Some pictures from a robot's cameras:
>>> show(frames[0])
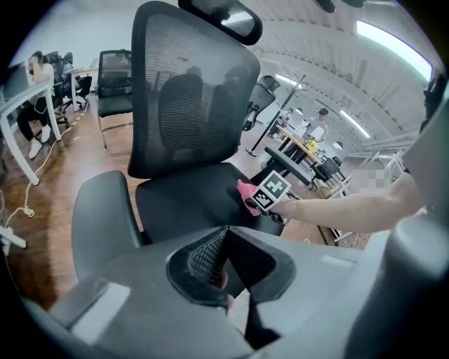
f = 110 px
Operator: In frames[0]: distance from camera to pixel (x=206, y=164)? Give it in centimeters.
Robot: around 48.0 cm
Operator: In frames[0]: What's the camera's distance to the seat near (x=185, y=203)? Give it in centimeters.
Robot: around 32.1 cm
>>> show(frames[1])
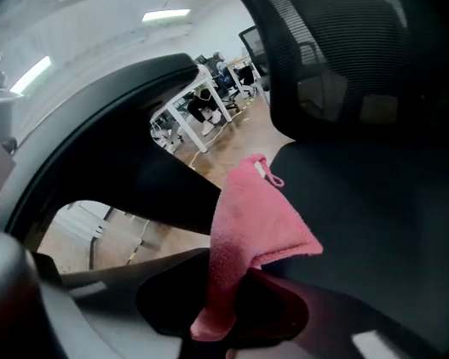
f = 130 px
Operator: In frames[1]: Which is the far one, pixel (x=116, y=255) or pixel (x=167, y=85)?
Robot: pixel (x=116, y=255)
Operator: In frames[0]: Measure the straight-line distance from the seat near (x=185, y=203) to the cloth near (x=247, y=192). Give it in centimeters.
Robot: around 23.0 cm
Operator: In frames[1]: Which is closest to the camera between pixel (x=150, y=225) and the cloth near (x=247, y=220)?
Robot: the cloth near (x=247, y=220)
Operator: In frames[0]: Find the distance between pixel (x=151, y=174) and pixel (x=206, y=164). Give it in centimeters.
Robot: around 23.5 cm
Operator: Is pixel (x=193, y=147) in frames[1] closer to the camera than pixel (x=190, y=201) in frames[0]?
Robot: no
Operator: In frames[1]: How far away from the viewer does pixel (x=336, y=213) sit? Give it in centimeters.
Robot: around 10.5 cm
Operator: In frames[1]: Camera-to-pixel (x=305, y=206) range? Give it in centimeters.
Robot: around 12.8 cm
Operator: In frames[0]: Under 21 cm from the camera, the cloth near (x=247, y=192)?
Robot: no
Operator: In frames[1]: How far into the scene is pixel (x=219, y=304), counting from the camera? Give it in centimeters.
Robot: around 6.9 cm
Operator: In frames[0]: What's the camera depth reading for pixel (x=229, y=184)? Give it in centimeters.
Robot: around 44.6 cm
